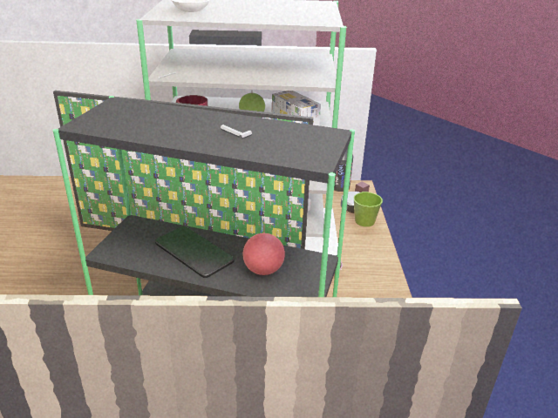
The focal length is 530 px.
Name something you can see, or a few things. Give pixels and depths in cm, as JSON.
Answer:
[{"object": "phone", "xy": [194, 252], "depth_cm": 98.7}, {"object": "bowl", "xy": [190, 6], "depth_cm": 128.1}, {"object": "ball", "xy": [263, 253], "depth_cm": 90.2}, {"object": "cup", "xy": [364, 212], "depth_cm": 154.6}]

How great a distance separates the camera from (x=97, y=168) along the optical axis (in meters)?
1.200

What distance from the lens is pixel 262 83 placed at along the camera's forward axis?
1.308 metres

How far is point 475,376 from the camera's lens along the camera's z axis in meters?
0.856

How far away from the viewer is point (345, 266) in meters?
1.415

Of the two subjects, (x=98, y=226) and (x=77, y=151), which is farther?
(x=98, y=226)

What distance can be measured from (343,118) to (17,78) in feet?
3.862

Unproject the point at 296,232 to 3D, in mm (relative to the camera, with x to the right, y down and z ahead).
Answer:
(40, 53, 1176)

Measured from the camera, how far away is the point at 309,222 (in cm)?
157.2

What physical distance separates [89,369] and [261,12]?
0.929m

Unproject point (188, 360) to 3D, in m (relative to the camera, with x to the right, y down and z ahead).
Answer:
(-0.141, 0.238, 0.826)

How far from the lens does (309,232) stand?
5.016ft

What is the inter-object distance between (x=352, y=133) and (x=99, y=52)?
50.53 inches

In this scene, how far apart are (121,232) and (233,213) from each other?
25.3cm

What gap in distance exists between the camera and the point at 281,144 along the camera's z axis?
81.2cm

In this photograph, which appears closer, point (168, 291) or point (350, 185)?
point (168, 291)

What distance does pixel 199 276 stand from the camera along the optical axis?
94.0 cm

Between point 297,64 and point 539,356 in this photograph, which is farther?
point 539,356
